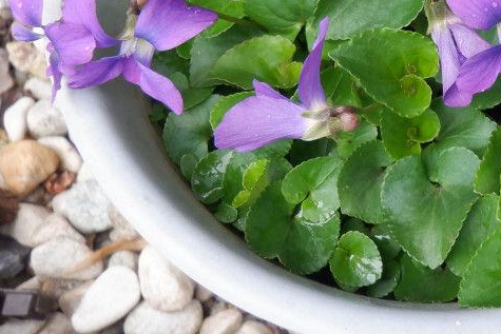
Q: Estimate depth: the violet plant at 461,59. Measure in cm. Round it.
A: 21
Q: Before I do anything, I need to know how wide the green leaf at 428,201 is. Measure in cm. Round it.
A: 2
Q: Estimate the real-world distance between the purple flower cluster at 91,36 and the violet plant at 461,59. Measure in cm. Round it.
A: 6
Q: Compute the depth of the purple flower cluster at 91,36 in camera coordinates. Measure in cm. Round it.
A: 20
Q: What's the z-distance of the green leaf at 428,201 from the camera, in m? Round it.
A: 0.22
